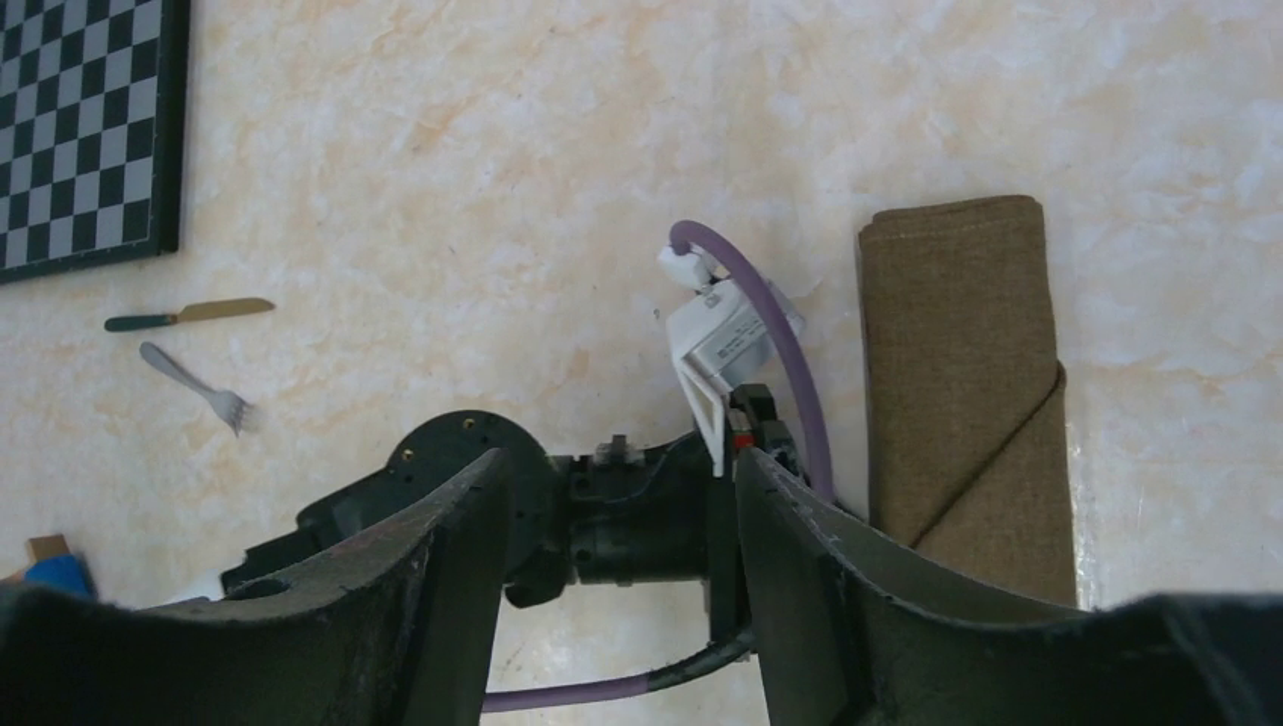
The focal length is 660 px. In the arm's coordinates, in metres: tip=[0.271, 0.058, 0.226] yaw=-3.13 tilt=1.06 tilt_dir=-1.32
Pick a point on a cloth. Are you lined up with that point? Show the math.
Cloth: pixel (969, 484)
Where the gripper would land, going straight down: (789, 461)
Error right in the image ≈ 0.085 m
Error up in the image ≈ -0.011 m
Image right, in the arm's axes = (cos(yaw), sin(yaw)) = (cos(-3.13), sin(-3.13)) = (-1.000, -0.012)
Image up, in the arm's axes = (-sin(yaw), cos(yaw)) = (0.012, -1.000)
Move = error right · image right + error up · image up = 0.085 · (-1.000, -0.012) + (-0.011) · (0.012, -1.000) = (-0.085, 0.010) m
Goal = tip + move = (0.271, 0.058) + (-0.085, 0.010) = (0.186, 0.068) m
Distance to move = √((-0.085)² + 0.010²) = 0.086 m
Lined up (within 0.02 m)? 0.086 ≥ 0.02, so no
